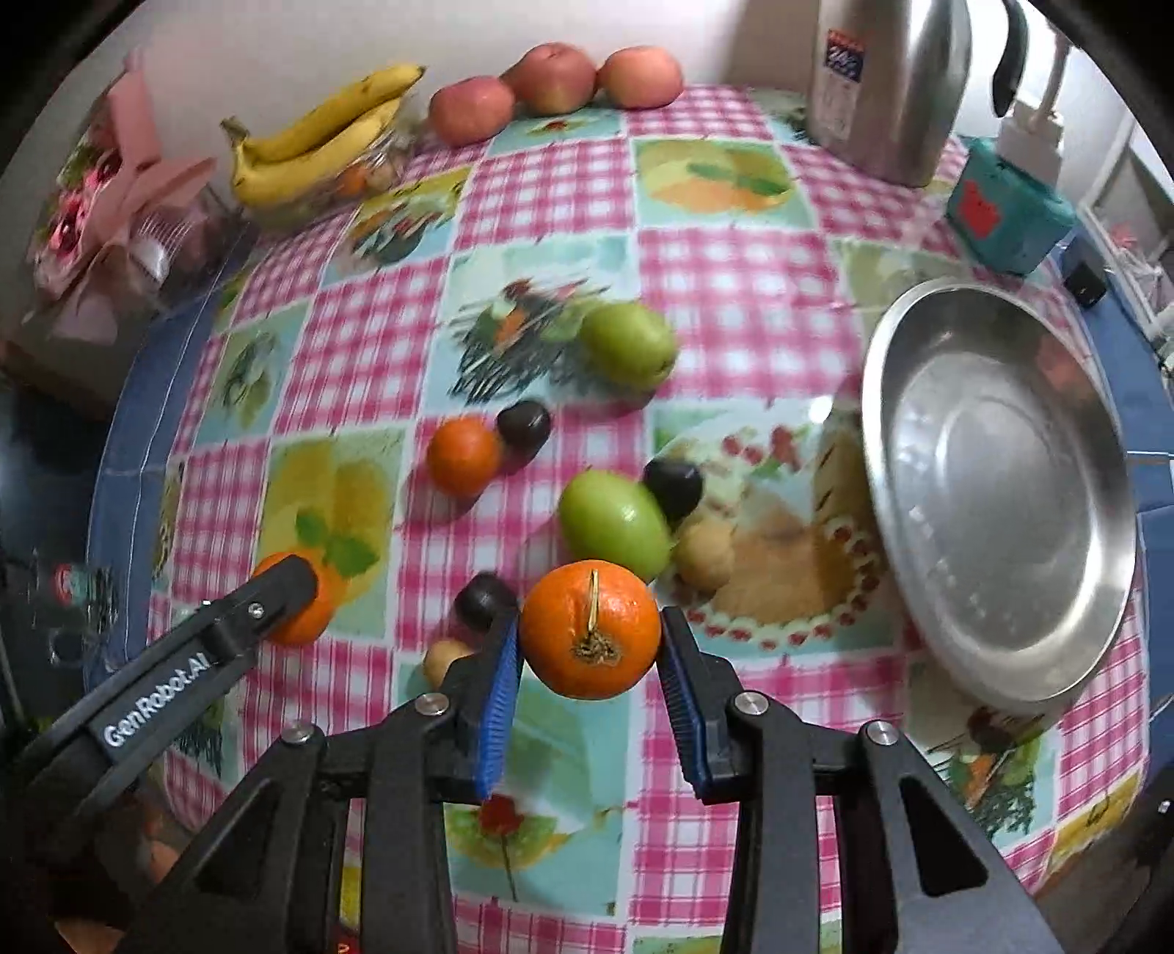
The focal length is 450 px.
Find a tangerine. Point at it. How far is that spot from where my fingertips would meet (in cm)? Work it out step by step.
Where the fingertips would meet: at (589, 629), depth ≈ 12.9 cm
Tangerine: at (588, 627), depth ≈ 9.8 cm
Forward = object depth - fingertip depth = 9.8 - 12.9 = -3.1 cm
Right of the fingertips ≈ 0.0 cm
Down from the fingertips ≈ -0.9 cm
Distance = sqrt(forward^2 + right^2 + down^2) = sqrt((-3.1)^2 + 0.0^2 + (-0.9)^2) = 3.2 cm
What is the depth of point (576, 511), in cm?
17.1
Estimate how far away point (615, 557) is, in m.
0.167
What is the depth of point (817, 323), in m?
0.210
